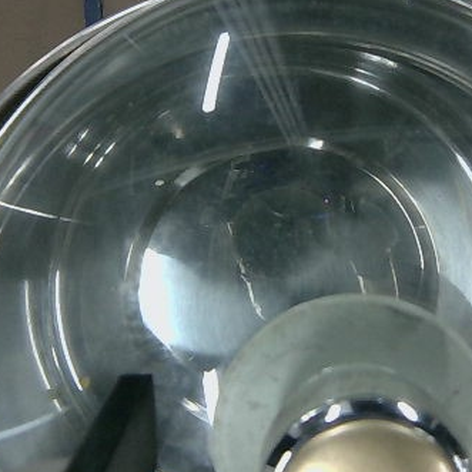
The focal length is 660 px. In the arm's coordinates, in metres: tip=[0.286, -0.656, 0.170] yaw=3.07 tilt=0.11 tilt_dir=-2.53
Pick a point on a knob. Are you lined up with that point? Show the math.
Knob: pixel (364, 467)
Spot straight below the gripper: (352, 387)
Offset right in the picture ≈ -0.003 m
Offset up in the picture ≈ -0.003 m
Picture right, in the arm's axes = (cos(yaw), sin(yaw)) = (cos(3.07), sin(3.07)) = (-0.997, 0.072)
Picture up, in the arm's axes = (-sin(yaw), cos(yaw)) = (-0.072, -0.997)
Move = offset right × picture right + offset up × picture up = -0.003 × (-0.997, 0.072) + (-0.003) × (-0.072, -0.997) = (0.003, 0.003) m
New position = tip + move = (0.286, -0.656) + (0.003, 0.003) = (0.289, -0.653) m
Length of the move = √(0.003² + 0.003²) = 0.004 m
Lined up (within 0.02 m)? 0.004 < 0.02, so yes
